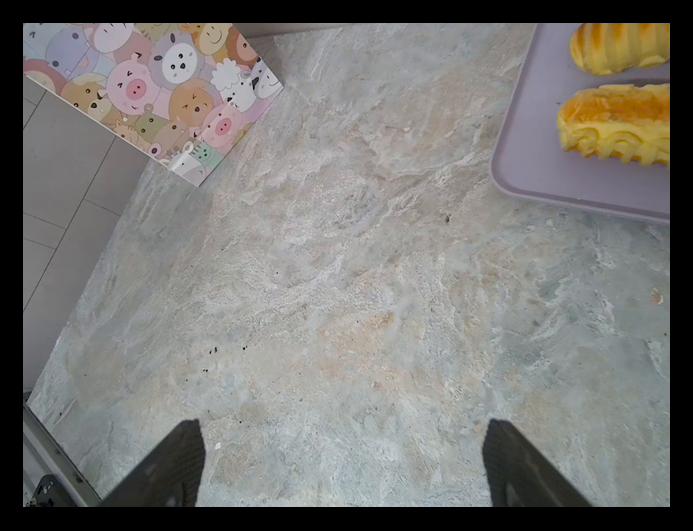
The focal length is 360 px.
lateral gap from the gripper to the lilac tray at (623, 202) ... right: 0.249 meters
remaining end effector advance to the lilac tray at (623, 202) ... 0.225 meters
